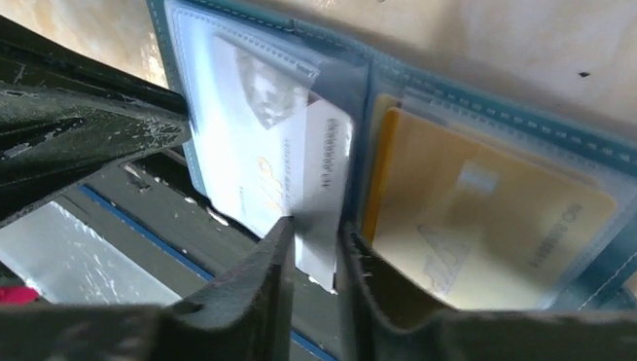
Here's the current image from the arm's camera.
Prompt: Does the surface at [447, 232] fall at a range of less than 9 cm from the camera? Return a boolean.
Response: False

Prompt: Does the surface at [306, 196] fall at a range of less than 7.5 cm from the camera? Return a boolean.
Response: False

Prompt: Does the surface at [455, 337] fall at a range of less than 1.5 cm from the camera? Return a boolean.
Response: False

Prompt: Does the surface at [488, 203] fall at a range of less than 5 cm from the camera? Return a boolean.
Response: False

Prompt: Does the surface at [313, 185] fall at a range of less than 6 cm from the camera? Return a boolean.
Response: False

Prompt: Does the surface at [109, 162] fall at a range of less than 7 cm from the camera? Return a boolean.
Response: False

